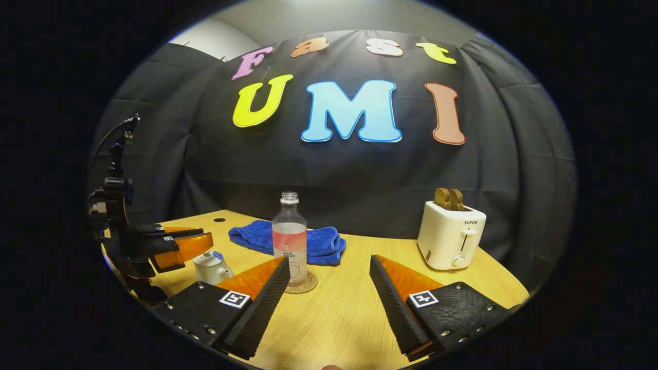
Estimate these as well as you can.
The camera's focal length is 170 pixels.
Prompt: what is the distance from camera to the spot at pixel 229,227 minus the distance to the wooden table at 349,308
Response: The gap is 35.8 cm.

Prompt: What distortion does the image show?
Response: Fisheye, with dark corners

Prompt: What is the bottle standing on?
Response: A round coaster

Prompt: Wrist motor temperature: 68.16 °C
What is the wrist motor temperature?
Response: 68.16 °C

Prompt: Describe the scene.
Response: A wooden table holds a bottle, a blue cloth and a white toaster with bread in it, with black and orange gripper fingers in the foreground. Behind it, a black curtain carries large colourful letters spelling "Fast UMI". Another black and orange device stands at the left.

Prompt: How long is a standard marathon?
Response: A standard marathon is about 42.2 kilometres long.

